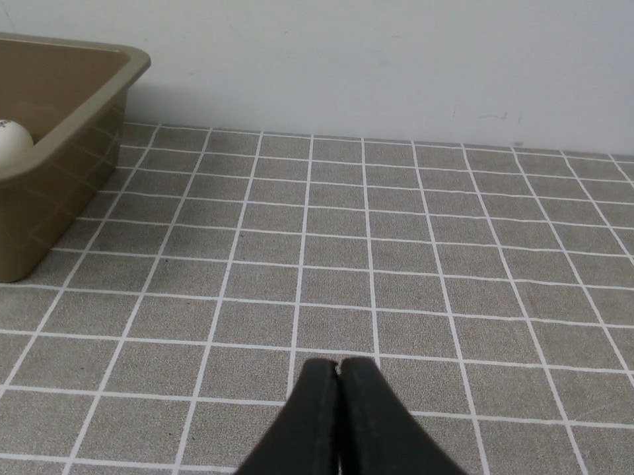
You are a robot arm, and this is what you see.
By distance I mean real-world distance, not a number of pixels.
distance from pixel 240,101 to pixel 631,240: 35.7 centimetres
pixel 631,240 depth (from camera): 46.0 centimetres
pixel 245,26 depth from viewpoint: 52.8 centimetres
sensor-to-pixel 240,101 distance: 57.1 centimetres
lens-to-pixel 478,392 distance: 32.3 centimetres
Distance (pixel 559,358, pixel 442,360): 7.0 centimetres
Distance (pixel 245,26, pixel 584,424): 41.0 centimetres
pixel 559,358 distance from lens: 34.9 centimetres
